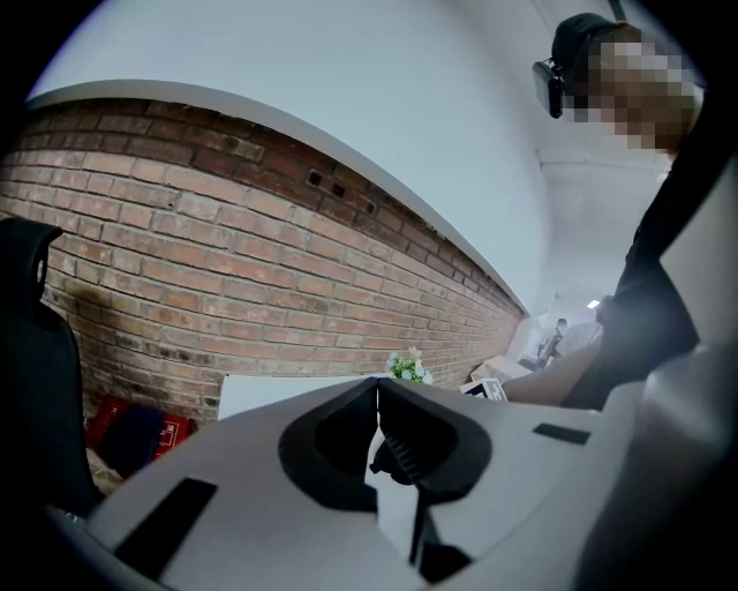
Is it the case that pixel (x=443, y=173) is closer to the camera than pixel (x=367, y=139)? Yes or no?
no
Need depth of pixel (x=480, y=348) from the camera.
145.9 cm
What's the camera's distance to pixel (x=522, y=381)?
30.7 cm
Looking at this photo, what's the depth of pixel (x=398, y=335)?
77.6 cm
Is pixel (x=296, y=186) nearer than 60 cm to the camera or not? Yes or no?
yes
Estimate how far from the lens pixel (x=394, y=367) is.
63.8 cm
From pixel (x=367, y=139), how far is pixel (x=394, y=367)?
72.5 cm
